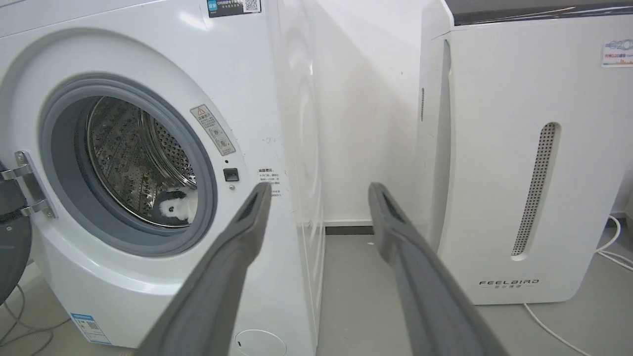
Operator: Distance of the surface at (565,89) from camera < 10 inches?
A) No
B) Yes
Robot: A)
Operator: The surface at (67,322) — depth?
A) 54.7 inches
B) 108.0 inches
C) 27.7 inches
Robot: C)
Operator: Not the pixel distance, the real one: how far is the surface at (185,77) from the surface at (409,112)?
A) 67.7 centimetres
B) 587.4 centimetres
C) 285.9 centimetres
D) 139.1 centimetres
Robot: A)
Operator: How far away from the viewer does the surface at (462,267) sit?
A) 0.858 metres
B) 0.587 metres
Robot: B)
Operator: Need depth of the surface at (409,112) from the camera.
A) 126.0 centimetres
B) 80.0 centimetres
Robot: B)
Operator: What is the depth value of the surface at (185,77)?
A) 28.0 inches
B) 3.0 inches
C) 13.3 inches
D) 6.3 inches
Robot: C)
